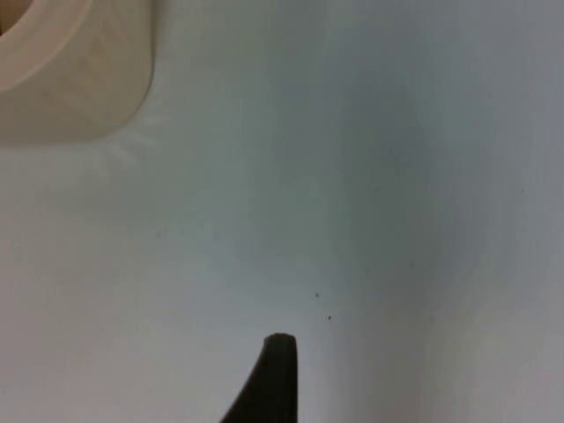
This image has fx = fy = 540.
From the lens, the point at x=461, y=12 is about 374 millimetres away.
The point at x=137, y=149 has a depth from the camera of 373 millimetres.
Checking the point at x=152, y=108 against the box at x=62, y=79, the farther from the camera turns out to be the point at x=152, y=108.
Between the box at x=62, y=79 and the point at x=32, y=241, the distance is 151 millimetres.
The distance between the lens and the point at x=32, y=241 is 368 millimetres.
